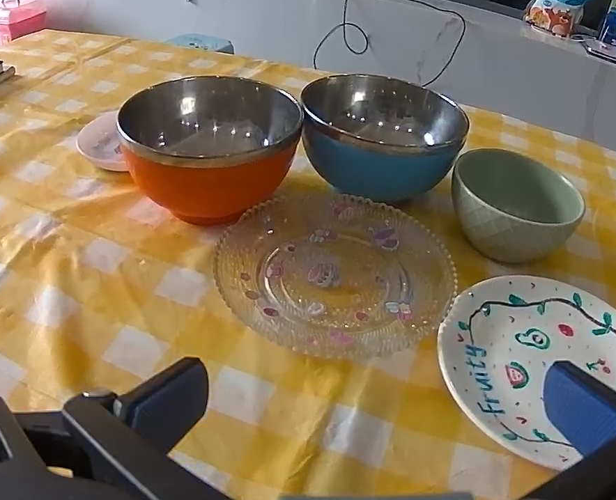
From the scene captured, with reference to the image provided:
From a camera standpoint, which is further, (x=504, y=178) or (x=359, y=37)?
(x=359, y=37)

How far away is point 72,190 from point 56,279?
104 mm

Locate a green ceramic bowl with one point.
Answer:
[517,206]

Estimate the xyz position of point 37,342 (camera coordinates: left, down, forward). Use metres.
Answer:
(0.147, 0.050, 0.253)

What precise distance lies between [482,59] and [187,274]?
1.364 meters

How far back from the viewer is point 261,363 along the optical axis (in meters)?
0.267

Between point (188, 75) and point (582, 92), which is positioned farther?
point (582, 92)

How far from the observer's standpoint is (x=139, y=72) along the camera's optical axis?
55.9cm

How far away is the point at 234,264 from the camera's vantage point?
0.311m

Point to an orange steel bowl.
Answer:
(209, 154)

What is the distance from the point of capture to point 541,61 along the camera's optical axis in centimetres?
134.9

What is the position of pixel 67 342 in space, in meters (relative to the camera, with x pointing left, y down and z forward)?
(0.130, 0.049, 0.257)

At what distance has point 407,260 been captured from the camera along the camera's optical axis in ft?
1.077

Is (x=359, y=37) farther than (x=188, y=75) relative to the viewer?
Yes

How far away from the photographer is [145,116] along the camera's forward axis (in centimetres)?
34.7

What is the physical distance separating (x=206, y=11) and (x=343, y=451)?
166.5 centimetres

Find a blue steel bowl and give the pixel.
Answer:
(385, 140)

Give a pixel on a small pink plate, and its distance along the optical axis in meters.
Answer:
[102, 145], 0.418 meters

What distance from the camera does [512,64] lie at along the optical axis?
1384mm

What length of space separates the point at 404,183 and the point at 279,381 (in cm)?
16.2

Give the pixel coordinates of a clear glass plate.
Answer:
(336, 276)

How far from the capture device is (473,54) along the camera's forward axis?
1409 mm
